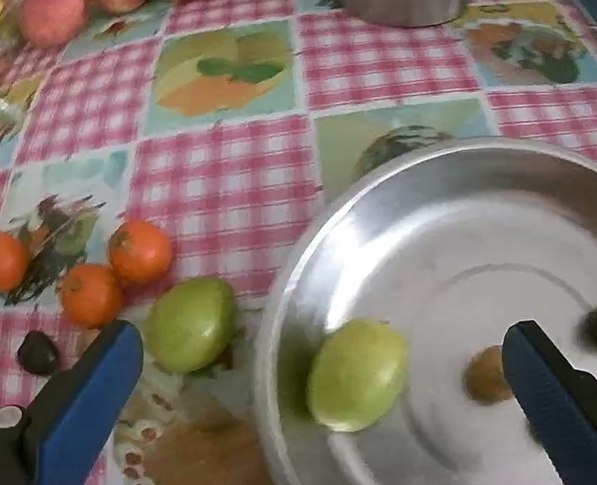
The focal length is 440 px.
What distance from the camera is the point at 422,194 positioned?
0.22 meters

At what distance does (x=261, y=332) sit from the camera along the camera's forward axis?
0.613ft

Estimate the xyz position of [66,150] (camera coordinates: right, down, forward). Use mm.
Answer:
(-182, -68, 302)

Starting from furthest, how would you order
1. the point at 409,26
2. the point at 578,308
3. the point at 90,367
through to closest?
the point at 409,26 → the point at 578,308 → the point at 90,367

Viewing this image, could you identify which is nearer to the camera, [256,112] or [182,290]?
[182,290]

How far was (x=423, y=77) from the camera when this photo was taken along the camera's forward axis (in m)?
0.28

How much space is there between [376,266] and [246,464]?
120 mm

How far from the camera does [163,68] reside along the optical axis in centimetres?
32.4

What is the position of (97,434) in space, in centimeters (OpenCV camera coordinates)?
(-4.5, 4.4, 8.4)

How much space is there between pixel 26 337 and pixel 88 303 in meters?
0.05

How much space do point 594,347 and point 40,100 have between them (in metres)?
0.46

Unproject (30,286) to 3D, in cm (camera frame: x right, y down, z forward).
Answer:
(-17.8, 3.3, 25.2)

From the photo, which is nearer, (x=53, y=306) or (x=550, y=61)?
(x=53, y=306)

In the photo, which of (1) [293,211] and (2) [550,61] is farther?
(2) [550,61]

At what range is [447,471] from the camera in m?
0.17

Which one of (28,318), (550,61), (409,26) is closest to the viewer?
(28,318)

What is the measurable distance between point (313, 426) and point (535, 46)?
0.32 metres

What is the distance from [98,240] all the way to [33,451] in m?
0.22

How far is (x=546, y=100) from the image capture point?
0.857ft

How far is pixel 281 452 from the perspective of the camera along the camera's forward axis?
0.16 m

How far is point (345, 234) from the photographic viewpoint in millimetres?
213

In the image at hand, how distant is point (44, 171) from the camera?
29.7 centimetres

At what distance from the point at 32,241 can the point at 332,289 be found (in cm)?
21.3
